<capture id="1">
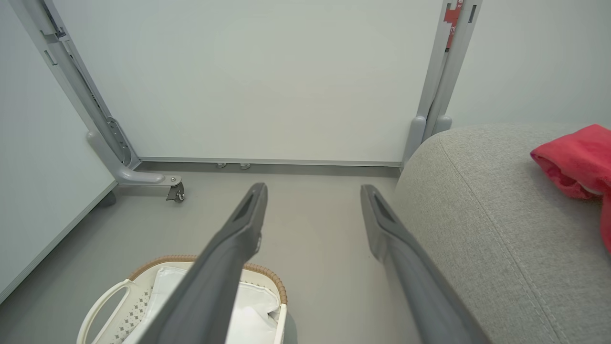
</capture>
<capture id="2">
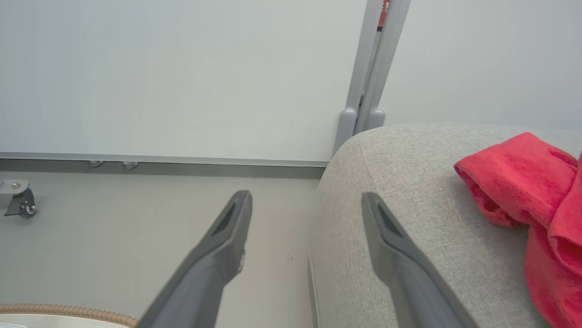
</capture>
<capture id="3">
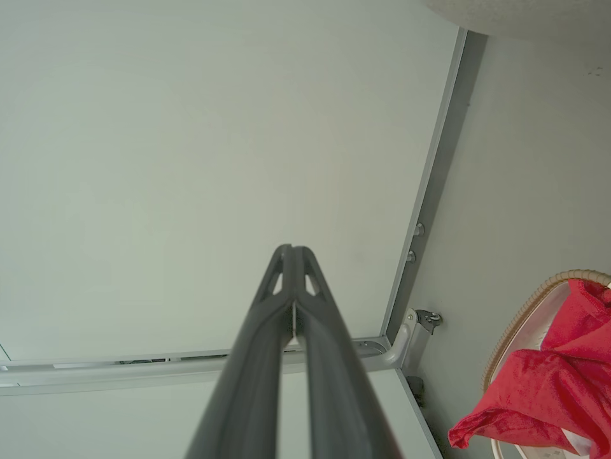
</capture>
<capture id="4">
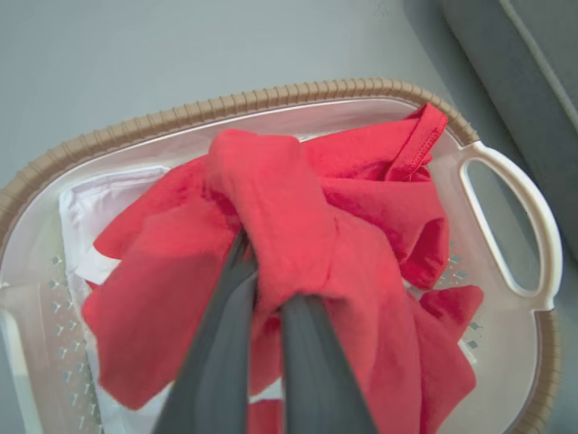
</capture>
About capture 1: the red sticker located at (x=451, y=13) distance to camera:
51.2cm
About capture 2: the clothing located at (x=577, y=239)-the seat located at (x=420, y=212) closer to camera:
The clothing
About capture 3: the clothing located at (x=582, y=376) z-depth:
34.4cm
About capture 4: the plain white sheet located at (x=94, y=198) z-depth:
15.0cm
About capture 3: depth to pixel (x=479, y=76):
68.6cm
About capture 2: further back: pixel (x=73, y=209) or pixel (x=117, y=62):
Pixel (x=73, y=209)
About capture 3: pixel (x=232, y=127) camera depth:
63.5cm
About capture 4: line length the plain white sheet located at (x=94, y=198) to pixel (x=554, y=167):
47.1cm
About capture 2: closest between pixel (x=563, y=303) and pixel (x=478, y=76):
Pixel (x=563, y=303)
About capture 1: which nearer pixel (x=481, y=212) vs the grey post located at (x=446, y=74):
Pixel (x=481, y=212)
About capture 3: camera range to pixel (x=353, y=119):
67.6cm
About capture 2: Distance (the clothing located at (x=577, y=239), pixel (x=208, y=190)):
70.4cm
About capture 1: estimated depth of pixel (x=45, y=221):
55.0cm
